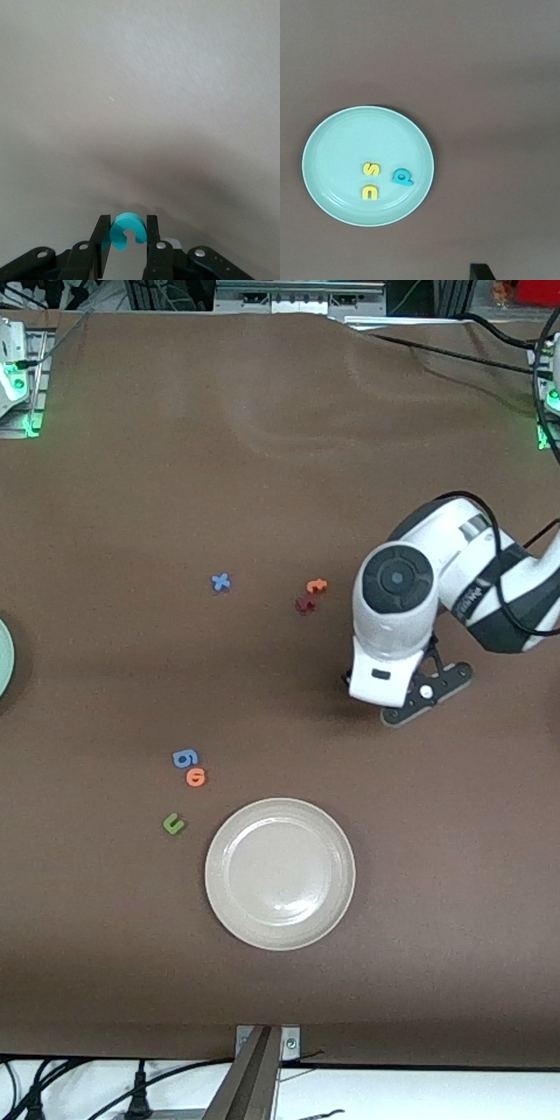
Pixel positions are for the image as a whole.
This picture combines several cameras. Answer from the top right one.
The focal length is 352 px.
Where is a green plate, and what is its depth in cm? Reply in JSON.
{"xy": [337, 150], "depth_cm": 53.8}
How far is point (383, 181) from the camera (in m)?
0.56
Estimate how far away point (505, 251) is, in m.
0.61
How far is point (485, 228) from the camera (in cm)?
59.3
